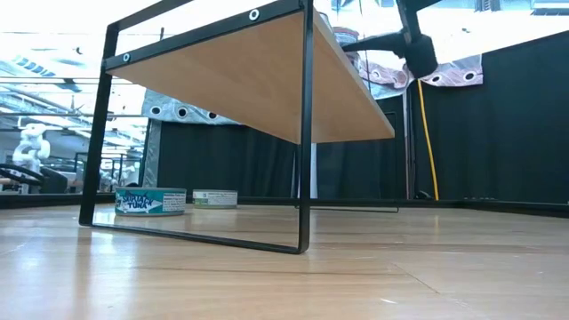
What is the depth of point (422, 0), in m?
0.286
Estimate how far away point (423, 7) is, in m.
0.303
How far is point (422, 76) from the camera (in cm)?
31.7
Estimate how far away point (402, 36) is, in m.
0.316
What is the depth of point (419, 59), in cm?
30.8
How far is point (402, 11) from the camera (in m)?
0.315
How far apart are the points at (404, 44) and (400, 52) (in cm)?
1.7
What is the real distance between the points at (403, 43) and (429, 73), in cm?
4.4
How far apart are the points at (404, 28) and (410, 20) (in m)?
0.010
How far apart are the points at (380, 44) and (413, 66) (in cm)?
4.2
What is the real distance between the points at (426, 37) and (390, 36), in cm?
3.6
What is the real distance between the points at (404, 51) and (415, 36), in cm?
2.0
